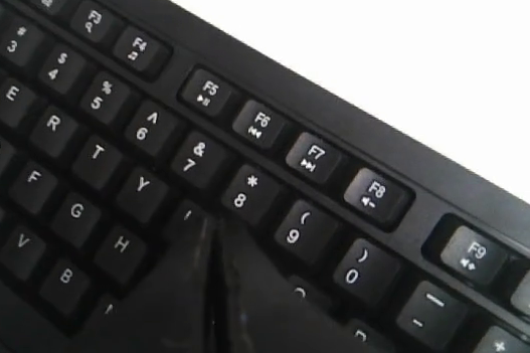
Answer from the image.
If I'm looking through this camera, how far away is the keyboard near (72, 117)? 167 mm
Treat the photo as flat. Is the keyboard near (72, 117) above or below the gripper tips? above
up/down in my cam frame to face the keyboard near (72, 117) up
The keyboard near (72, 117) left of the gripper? yes
